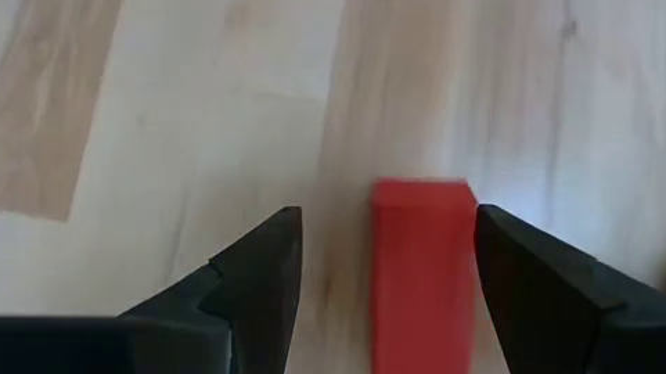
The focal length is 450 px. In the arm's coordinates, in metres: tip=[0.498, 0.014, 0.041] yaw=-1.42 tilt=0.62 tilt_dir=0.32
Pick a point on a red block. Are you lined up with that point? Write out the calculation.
Red block: pixel (421, 280)
Where the gripper would land if lowered straight down: (385, 231)
Error right in the picture ~ 0.010 m
Error up in the picture ~ -0.013 m
Picture right, in the arm's axes = (cos(yaw), sin(yaw)) = (cos(-1.42), sin(-1.42)) = (0.150, -0.989)
Picture up, in the arm's axes = (-sin(yaw), cos(yaw)) = (0.989, 0.150)
Move = error right * picture right + error up * picture up = 0.010 * (0.150, -0.989) + (-0.013) * (0.989, 0.150) = (-0.011, -0.012) m
Goal = tip + move = (0.498, 0.014) + (-0.011, -0.012) = (0.487, 0.002) m
Distance to move = sqrt((-0.011)**2 + (-0.012)**2) = 0.016 m
Lined up (within 0.02 m)? 0.016 < 0.02, so yes
